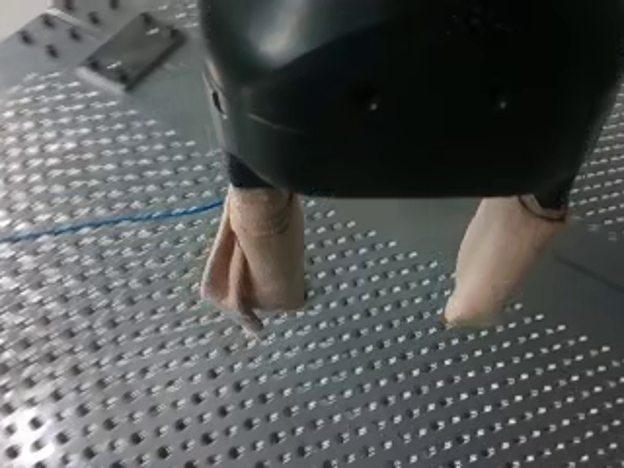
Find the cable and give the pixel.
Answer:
[77, 229]

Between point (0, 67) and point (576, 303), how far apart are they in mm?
547

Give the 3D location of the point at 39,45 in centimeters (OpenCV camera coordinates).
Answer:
(-24.9, -17.3, 57.0)

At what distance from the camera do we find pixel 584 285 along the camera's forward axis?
514 millimetres

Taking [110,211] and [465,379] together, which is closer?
[465,379]

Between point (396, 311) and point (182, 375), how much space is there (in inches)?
6.75

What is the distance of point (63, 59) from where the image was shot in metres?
0.566

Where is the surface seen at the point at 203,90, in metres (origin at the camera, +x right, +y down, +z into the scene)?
(-0.101, -0.135, 0.571)

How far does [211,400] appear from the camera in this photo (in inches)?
16.05

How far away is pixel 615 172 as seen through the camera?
60.4 centimetres

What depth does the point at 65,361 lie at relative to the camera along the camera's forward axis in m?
0.409

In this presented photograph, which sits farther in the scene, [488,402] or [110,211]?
[110,211]

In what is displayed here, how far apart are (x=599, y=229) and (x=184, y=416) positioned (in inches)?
16.29

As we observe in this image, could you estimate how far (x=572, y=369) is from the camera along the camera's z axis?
0.465 m

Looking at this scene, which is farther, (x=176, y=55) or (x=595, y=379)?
(x=176, y=55)

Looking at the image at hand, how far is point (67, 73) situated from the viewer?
557 millimetres

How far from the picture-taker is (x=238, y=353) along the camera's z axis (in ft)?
1.412

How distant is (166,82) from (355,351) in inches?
12.28
